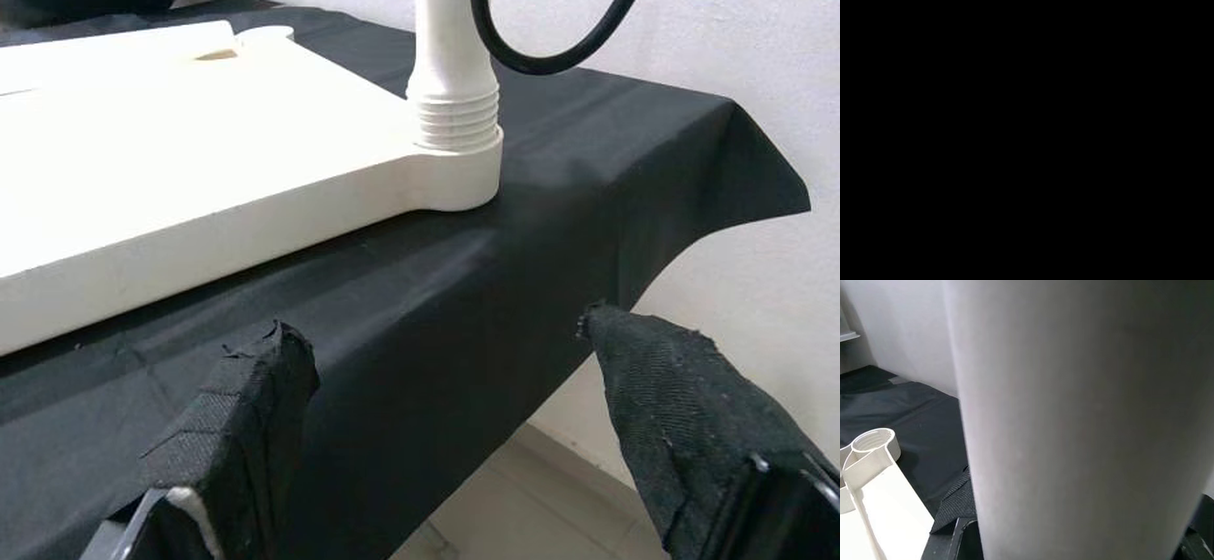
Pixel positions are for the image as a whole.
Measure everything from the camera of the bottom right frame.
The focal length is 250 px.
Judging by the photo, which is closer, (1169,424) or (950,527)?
(1169,424)

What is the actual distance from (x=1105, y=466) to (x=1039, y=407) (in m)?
0.02

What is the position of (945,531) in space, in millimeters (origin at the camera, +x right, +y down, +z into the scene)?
(-20, 28, 63)

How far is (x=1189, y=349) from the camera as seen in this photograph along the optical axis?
3.9 centimetres

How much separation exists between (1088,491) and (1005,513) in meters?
0.02

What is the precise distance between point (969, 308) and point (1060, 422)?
0.080 ft

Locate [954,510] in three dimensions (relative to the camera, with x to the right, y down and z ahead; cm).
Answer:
(-1.9, 2.4, 6.7)

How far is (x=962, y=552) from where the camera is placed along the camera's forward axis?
61 mm

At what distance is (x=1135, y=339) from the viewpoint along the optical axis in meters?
0.04

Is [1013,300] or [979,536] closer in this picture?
[1013,300]

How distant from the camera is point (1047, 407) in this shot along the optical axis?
0.144 feet

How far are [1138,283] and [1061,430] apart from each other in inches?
0.99

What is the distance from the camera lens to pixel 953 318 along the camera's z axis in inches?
1.75

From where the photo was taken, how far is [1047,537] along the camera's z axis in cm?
5.7

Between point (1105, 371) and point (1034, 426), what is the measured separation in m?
0.01

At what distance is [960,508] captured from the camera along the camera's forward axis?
0.219 feet

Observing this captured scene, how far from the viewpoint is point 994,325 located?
4.1 centimetres

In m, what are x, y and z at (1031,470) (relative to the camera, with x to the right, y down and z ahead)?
(0.001, 0.010, 0.050)

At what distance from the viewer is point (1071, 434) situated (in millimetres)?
45
